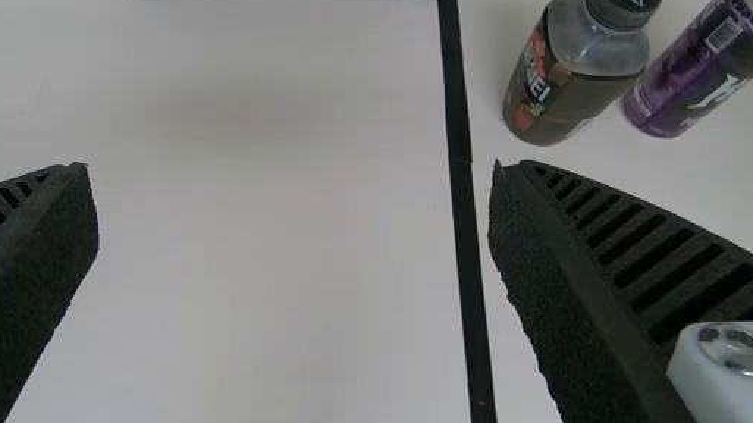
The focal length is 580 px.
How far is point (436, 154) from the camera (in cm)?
47.8
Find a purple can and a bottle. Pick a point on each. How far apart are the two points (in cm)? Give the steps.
Purple can: pixel (722, 53), depth: about 38.6 cm
Bottle: pixel (576, 60), depth: about 37.5 cm
Offset across the image: about 10.5 cm
Depth offset = 38.6 - 37.5 = 1.1 cm
Distance = sqrt(offset across the image^2 + depth offset^2) = sqrt(10.5^2 + 1.1^2) = 10.6 cm
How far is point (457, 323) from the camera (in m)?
0.420
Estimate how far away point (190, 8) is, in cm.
53.7
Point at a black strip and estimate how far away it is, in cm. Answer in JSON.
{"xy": [464, 144], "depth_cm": 48.3}
